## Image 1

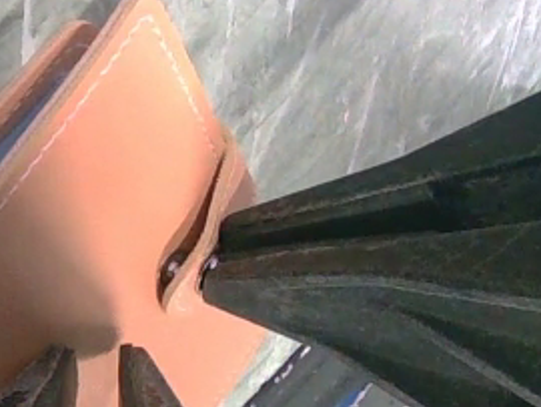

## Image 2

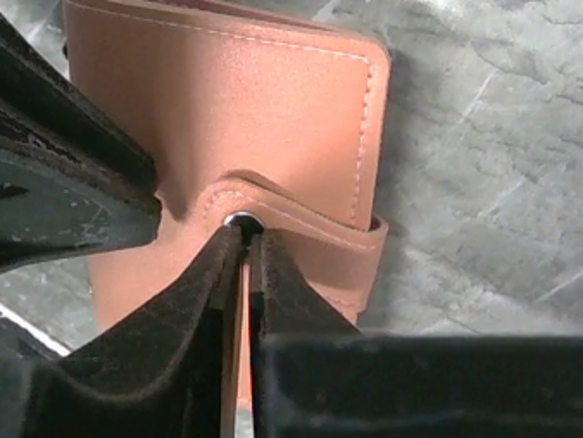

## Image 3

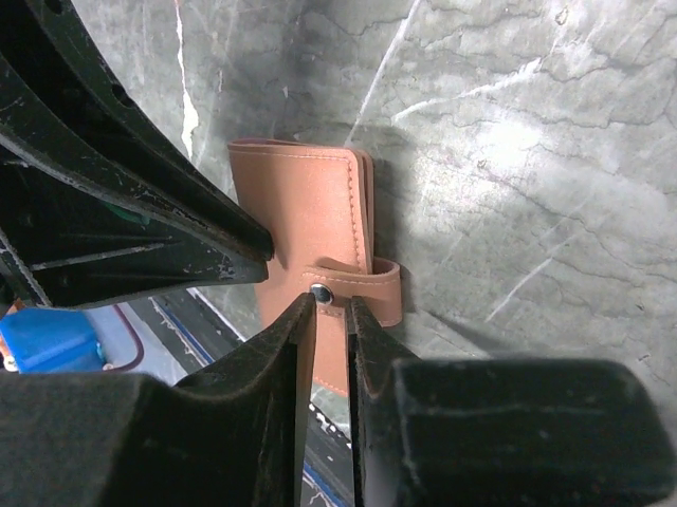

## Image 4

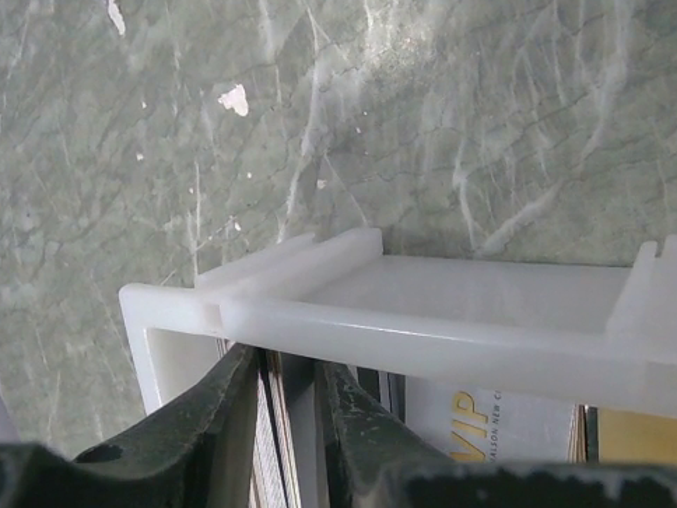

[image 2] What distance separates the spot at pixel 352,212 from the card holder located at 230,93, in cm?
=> 3.6 centimeters.
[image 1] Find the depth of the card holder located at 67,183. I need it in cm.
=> 12.2 centimeters.
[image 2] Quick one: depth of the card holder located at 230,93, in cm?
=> 13.8 centimeters.
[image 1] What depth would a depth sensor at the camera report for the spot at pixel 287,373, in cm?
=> 27.2 centimeters.
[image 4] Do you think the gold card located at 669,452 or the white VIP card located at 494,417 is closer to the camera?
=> The gold card.
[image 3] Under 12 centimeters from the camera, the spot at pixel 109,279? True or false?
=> False.
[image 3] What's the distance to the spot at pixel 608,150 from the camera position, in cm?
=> 9.4 centimeters.
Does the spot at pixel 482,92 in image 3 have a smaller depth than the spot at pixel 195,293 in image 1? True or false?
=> True.
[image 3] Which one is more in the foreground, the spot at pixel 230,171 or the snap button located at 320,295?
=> The snap button located at 320,295.
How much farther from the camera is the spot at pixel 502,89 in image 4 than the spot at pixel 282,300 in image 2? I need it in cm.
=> 5.5 centimeters.
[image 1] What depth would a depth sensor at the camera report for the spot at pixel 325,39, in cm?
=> 20.5 centimeters.
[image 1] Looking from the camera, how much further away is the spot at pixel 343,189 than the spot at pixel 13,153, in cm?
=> 3.5 centimeters.
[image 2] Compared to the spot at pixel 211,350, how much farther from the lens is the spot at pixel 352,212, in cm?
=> 5.6 centimeters.
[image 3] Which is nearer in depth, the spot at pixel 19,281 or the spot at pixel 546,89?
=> The spot at pixel 546,89.
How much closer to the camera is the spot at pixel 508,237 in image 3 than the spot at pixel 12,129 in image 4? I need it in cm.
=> 17.4 centimeters.
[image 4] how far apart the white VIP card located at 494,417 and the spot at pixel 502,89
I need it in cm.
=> 9.6 centimeters.
